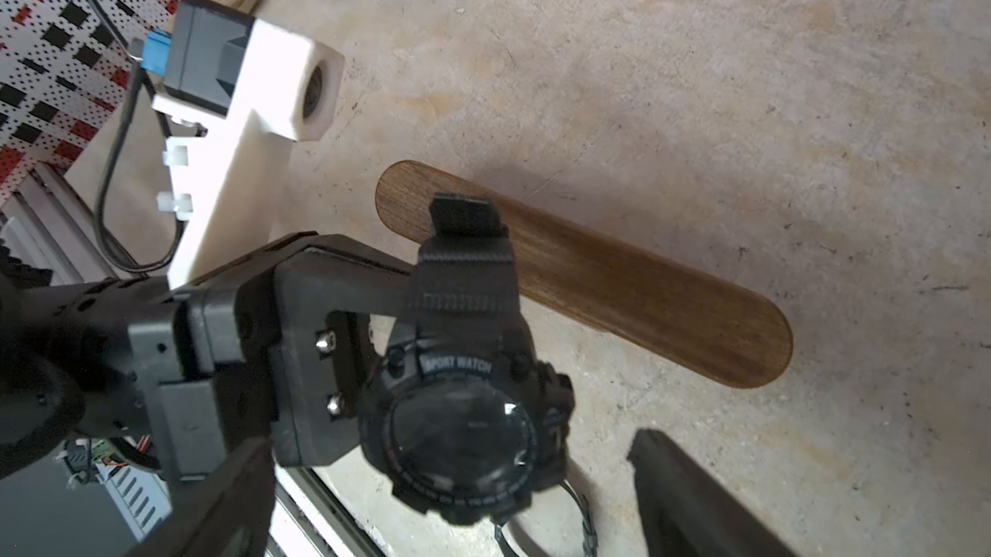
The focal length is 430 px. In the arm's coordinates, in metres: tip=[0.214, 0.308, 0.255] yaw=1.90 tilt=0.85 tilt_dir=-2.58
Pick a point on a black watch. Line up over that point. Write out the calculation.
Black watch: at (462, 425)
Spot straight below the gripper: (458, 467)
Offset right in the picture ≈ 0.002 m
Offset up in the picture ≈ 0.008 m
Picture right, in the arm's axes = (cos(yaw), sin(yaw)) = (cos(1.90), sin(1.90)) = (-0.323, 0.946)
Picture up, in the arm's axes = (-sin(yaw), cos(yaw)) = (-0.946, -0.323)
Move = offset right × picture right + offset up × picture up = 0.002 × (-0.323, 0.946) + 0.008 × (-0.946, -0.323) = (-0.008, -0.001) m
Target = tip + move = (0.214, 0.308) + (-0.008, -0.001) = (0.206, 0.307) m
Distance to move = √((-0.008)² + (-0.001)²) = 0.008 m
Lined up before moving (within 0.02 m)? 0.008 < 0.02, so yes
